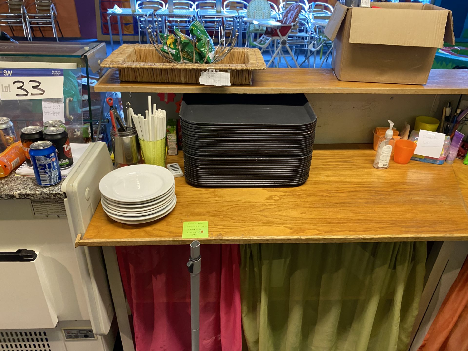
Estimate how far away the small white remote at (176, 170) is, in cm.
135.3
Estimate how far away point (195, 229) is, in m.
1.043
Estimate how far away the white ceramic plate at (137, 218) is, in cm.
105.4
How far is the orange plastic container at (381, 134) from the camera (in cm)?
155.5
